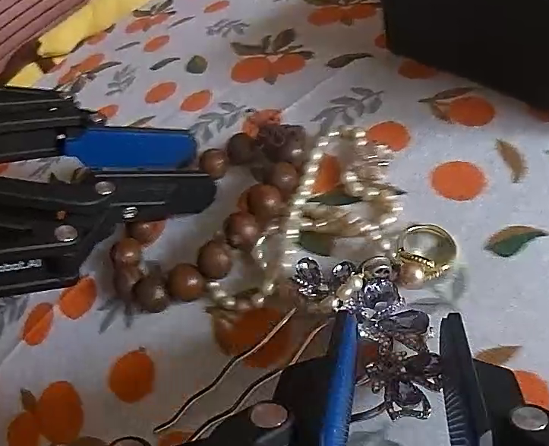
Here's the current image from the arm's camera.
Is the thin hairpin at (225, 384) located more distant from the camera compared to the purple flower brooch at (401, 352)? Yep.
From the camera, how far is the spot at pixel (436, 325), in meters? That's 0.134 meters.
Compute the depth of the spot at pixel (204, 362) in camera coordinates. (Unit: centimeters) Looks like 15.1 centimeters.
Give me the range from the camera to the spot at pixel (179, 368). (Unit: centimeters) Roughly 15.2 centimeters.
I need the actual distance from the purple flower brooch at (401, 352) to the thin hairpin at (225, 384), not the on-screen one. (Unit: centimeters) approx 5.8 centimeters
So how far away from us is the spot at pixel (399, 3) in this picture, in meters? I'd say 0.202 meters.
